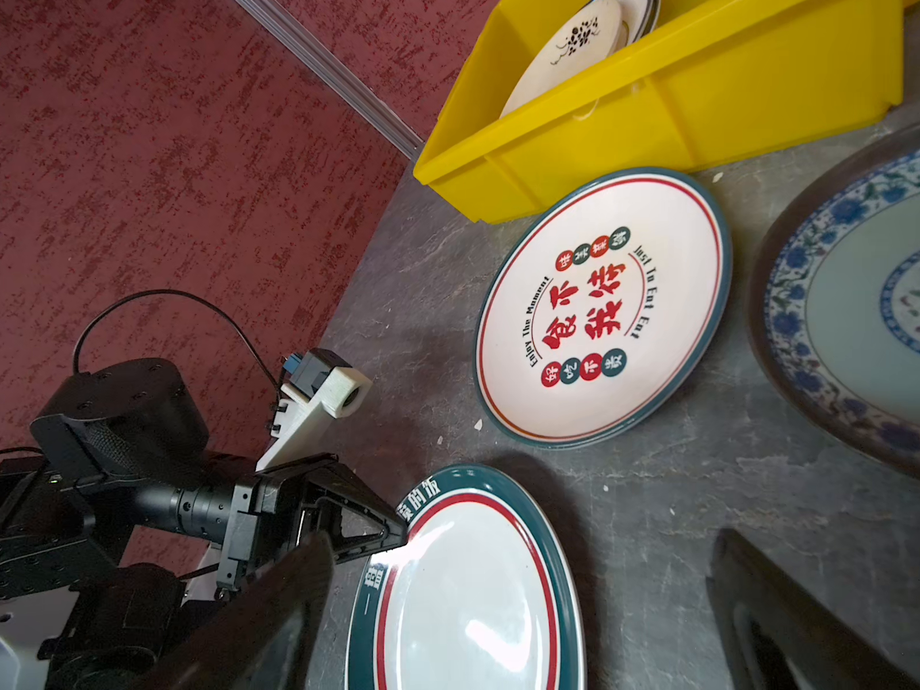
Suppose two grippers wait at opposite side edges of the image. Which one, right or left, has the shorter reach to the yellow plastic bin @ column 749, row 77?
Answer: Right.
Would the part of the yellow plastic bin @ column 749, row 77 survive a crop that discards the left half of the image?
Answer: Yes.
